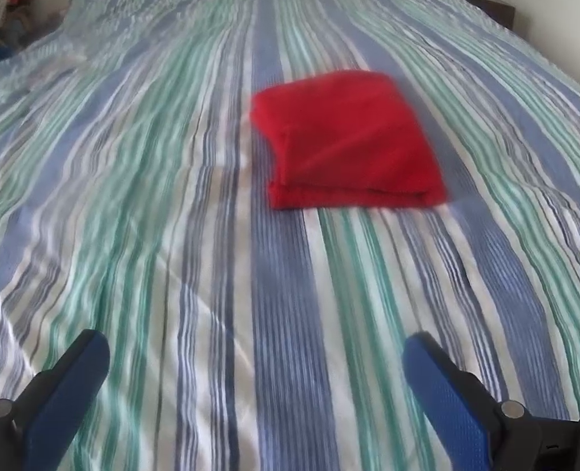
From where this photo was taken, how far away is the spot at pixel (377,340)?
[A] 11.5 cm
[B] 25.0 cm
[B] 25.0 cm
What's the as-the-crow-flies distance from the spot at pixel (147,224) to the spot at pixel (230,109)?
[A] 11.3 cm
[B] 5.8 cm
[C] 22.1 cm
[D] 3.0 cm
[C] 22.1 cm
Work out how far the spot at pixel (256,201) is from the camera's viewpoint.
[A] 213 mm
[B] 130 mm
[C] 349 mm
[C] 349 mm
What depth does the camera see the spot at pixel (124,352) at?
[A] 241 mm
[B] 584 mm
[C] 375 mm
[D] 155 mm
[A] 241 mm
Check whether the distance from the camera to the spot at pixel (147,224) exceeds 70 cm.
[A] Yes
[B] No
[B] No
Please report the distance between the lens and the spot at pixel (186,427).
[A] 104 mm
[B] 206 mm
[B] 206 mm
